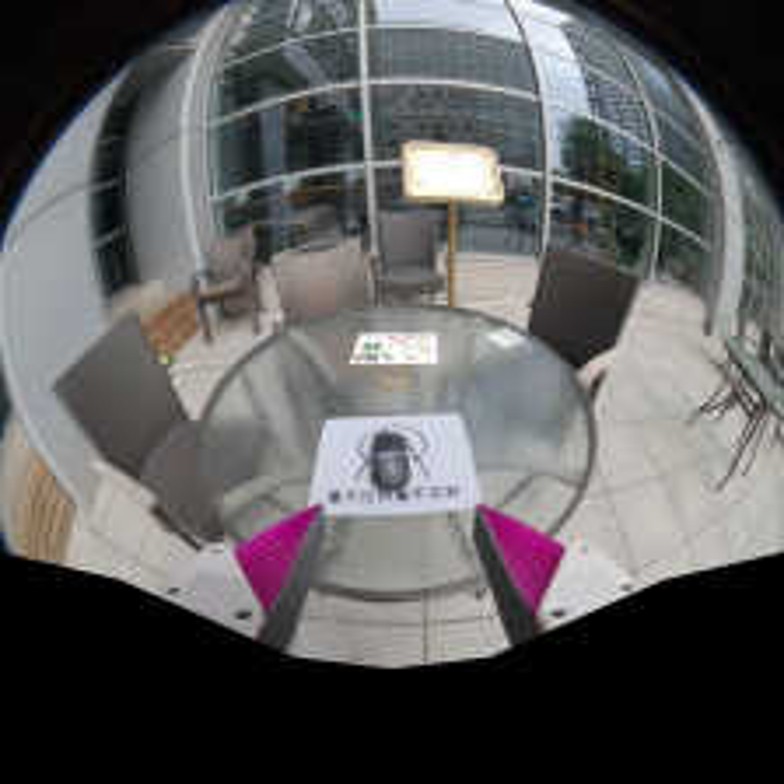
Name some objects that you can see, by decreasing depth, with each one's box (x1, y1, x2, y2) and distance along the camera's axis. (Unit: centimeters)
1. brown wicker chair: [192, 228, 262, 343]; 269.0 cm
2. brown wicker chair: [374, 210, 444, 301]; 261.2 cm
3. wooden bench: [140, 290, 200, 357]; 251.7 cm
4. brown wicker chair: [273, 238, 374, 326]; 154.7 cm
5. brown wicker chair: [528, 245, 640, 399]; 115.4 cm
6. gold sign stand: [402, 140, 504, 308]; 105.8 cm
7. printed paper card: [350, 332, 438, 364]; 81.0 cm
8. dark metal outdoor table: [203, 304, 595, 602]; 55.2 cm
9. white mouse pad: [308, 413, 480, 514]; 49.0 cm
10. black computer mouse: [371, 430, 410, 494]; 47.1 cm

